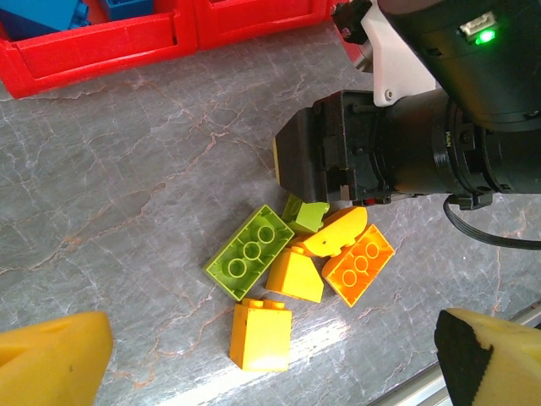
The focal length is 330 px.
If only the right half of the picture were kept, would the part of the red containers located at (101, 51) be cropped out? Yes.
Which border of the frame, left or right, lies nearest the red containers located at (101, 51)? Left.
